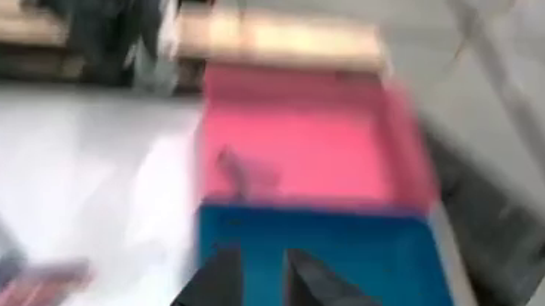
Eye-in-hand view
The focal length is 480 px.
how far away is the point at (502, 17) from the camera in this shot 2.785 meters
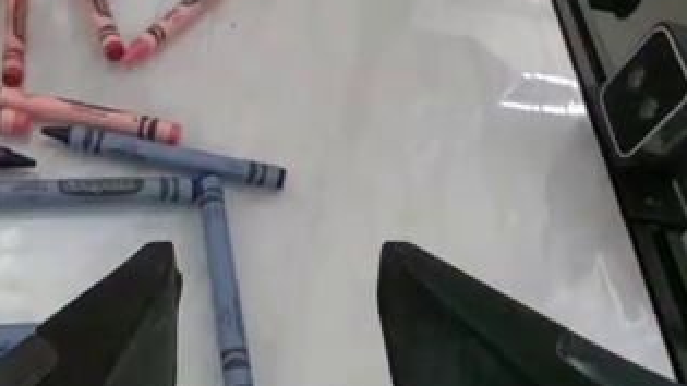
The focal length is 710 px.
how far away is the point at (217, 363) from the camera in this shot 0.218 meters
